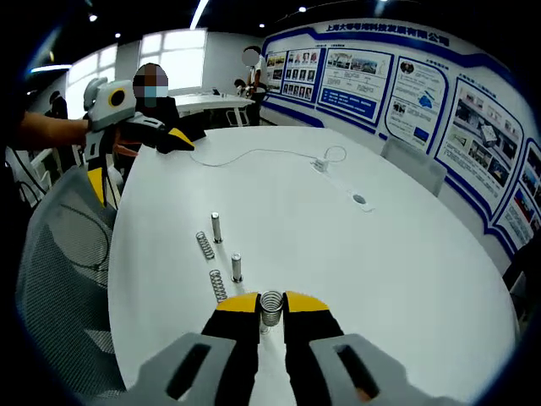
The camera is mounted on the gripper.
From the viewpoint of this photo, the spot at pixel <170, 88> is 305 cm away.
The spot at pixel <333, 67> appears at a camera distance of 196 cm.
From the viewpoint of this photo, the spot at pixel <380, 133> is 178 cm away.
